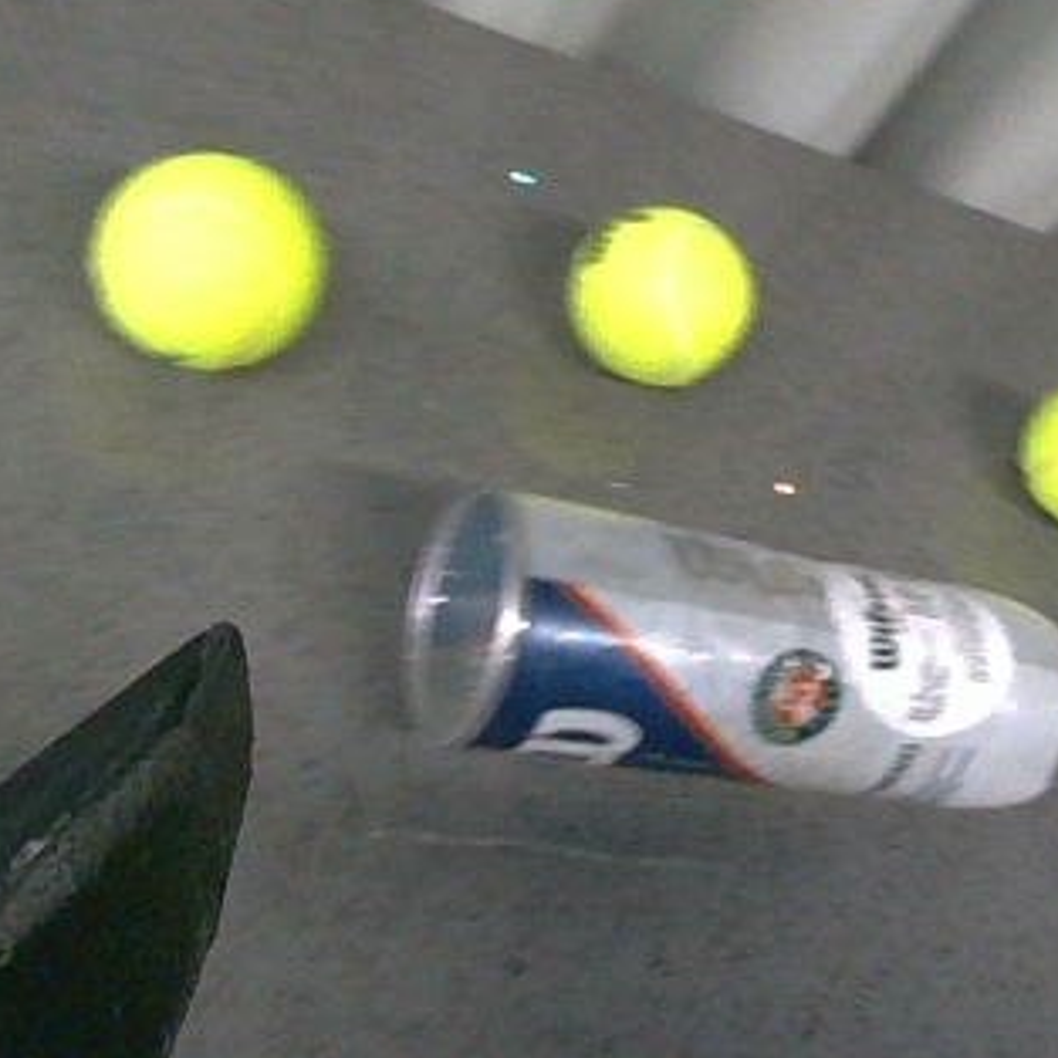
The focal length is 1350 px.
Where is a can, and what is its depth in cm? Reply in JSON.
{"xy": [579, 637], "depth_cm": 35.0}
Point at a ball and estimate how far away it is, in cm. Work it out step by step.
Pixel: (204, 248)
Endpoints: (94, 222), (319, 296)
Span in pixels = √((319 - 94)² + (296 - 222)²) = 237 px
Actual span ≈ 6.9 cm
Distance from the camera = focal length · actual span / span in pixels = 1350 · 6.9 / 237 = 39.3 cm
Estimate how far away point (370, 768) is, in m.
0.379
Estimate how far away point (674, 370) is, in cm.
50.6
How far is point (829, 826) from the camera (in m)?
0.447
